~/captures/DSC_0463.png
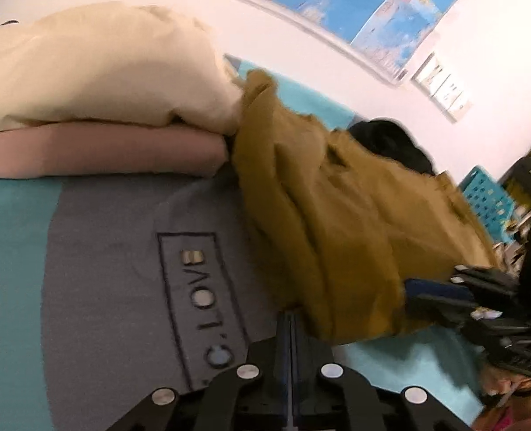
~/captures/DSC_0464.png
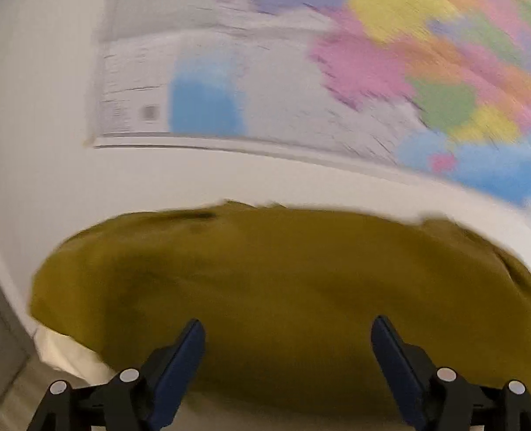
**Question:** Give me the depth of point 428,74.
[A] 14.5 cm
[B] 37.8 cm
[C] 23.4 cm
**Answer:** C

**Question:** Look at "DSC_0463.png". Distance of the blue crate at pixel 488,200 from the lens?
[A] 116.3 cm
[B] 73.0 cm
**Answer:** B

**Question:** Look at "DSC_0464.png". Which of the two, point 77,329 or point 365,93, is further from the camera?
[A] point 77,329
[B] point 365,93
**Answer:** B

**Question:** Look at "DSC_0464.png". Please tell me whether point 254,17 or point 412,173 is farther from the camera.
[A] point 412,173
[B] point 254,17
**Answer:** A

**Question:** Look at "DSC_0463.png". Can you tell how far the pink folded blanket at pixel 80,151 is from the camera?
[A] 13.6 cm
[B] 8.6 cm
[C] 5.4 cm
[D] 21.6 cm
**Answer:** A

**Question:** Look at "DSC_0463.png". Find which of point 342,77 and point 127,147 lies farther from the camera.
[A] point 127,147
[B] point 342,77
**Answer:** B

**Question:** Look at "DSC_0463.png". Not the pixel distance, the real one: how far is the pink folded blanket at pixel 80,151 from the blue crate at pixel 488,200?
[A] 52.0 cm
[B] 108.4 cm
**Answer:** B

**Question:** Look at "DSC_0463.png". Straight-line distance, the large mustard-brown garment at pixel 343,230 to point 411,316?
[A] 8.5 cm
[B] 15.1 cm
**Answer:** A

